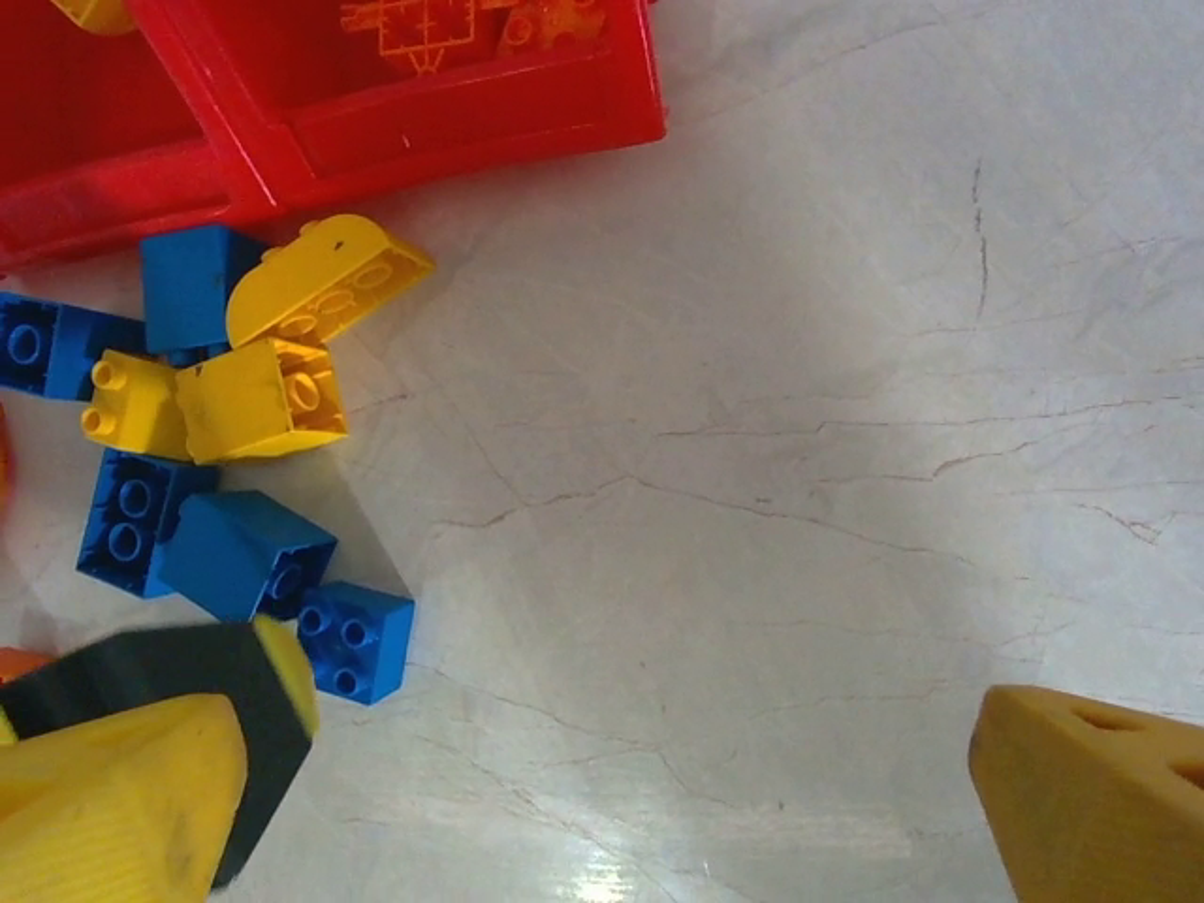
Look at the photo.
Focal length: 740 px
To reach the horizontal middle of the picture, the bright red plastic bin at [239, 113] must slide right.
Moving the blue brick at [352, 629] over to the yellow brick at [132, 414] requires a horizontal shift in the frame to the left.
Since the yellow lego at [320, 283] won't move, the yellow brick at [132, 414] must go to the right in the image to meet it.
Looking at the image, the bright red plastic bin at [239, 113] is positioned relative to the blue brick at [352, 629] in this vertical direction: up.
